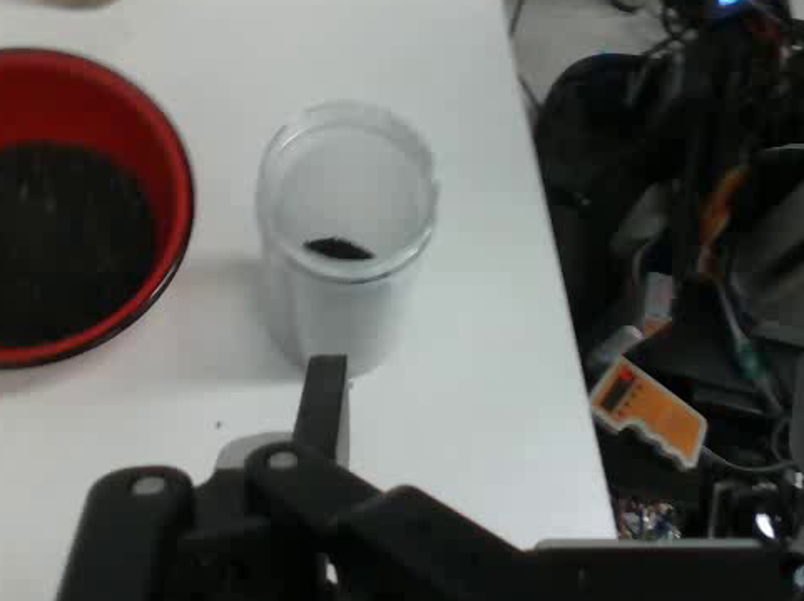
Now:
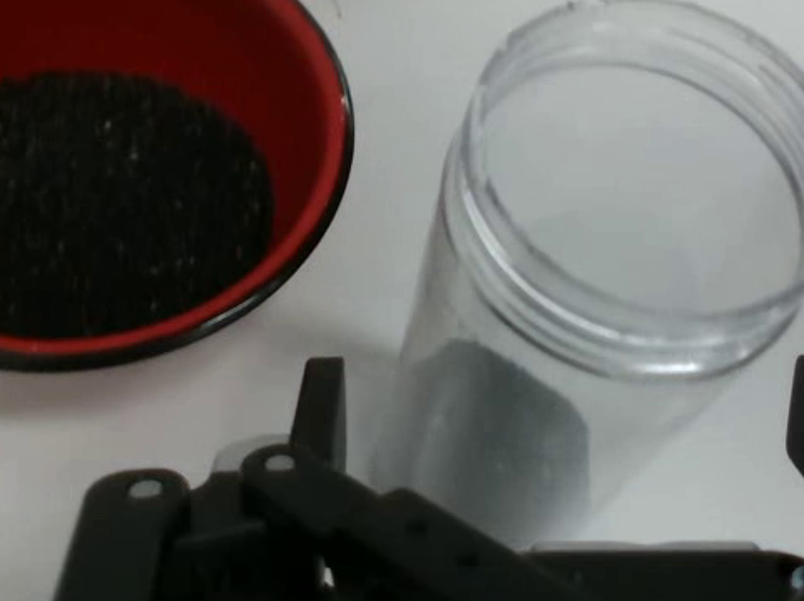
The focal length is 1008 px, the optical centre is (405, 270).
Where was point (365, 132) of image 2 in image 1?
[183, 120]
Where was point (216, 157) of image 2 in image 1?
[98, 183]
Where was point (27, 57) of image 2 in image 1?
out of view
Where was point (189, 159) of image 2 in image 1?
[83, 191]
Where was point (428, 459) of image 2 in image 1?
[298, 331]
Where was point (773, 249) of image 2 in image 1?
[404, 216]
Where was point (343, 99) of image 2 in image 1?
[169, 129]
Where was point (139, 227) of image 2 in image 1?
[75, 250]
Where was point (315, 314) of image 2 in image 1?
[200, 256]
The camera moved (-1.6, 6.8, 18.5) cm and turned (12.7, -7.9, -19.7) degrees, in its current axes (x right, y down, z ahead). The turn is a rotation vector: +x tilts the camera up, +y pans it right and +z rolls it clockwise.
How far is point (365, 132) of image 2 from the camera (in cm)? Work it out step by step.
Same point in image 1: (183, 120)
Lens distortion: small
Corrected for the turn = (183, 120) rotated by (-12.7, 7.9, 19.7) degrees = (349, 301)
Parallax in y = 301 - 132 = 169 px
Pixels from centre = 301 - 270 = 31 px
Depth = (focal length · move down - pixels from centre · move ahead) / parallax = (1008 · 6.8 - 31 · 18.5) / 169 = (6854.4 - 573.5) / 169 = 6280.9 / 169 = 37.2 cm
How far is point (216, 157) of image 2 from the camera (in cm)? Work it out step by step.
Same point in image 1: (98, 183)
Lens distortion: small
Corrected for the turn = (98, 183) rotated by (-12.7, 7.9, 19.7) degrees = (251, 330)
Parallax in y = 330 - 157 = 173 px
Pixels from centre = 330 - 270 = 60 px
Depth = (focal length · move down - pixels from centre · move ahead) / parallax = (1008 · 6.8 - 60 · 18.5) / 173 = (6854.4 - 1110) / 173 = 5744.4 / 173 = 33.2 cm
